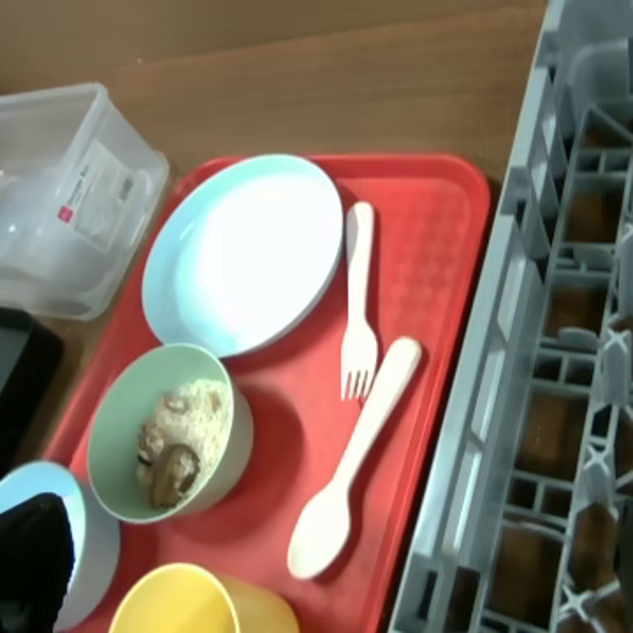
Sliding the yellow cup straight sideways out of the frame, which way is the longer trip, right or left? Answer: right
Suppose you stand behind the camera facing the same way. Which shoulder, right or left, is the yellow cup closer to? Answer: left
Which direction, right or left, would you tug the green bowl at (169, 366) to get it farther from the middle of the image? Answer: left
